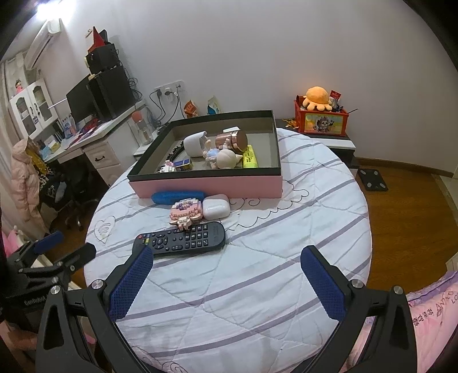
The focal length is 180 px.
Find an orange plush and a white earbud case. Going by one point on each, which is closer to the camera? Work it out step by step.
Orange plush: pixel (317, 96), depth ~ 81.0 cm
White earbud case: pixel (216, 208), depth ~ 26.7 cm
Compare the depths: 26.7 < 81.0
Answer: white earbud case
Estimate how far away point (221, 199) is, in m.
0.277
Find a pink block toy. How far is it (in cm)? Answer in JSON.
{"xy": [186, 211], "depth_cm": 25.7}
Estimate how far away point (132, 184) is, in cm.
31.6
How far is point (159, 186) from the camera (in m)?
0.303
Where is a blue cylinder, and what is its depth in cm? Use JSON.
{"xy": [177, 196], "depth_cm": 29.7}
